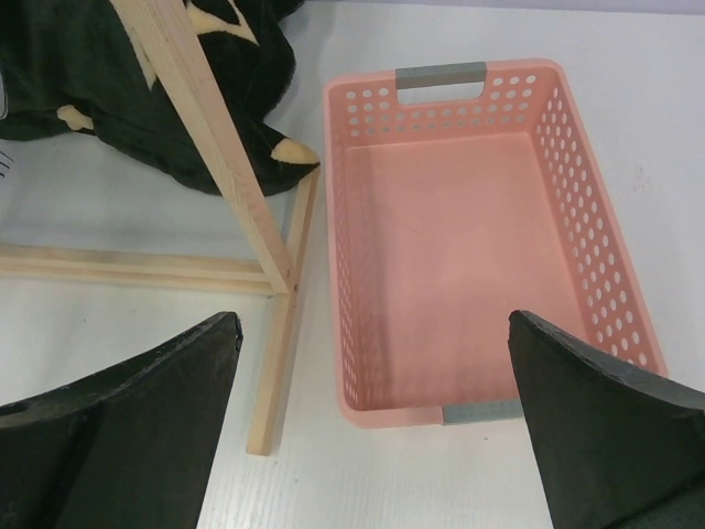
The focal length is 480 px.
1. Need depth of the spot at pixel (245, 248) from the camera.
about 0.445 meters
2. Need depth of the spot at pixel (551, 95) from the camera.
about 0.416 meters
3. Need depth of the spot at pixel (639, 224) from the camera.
about 0.423 meters
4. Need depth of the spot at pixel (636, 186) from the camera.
about 0.441 meters
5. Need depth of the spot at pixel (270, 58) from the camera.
about 0.447 meters
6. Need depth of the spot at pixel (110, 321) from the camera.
about 0.424 meters
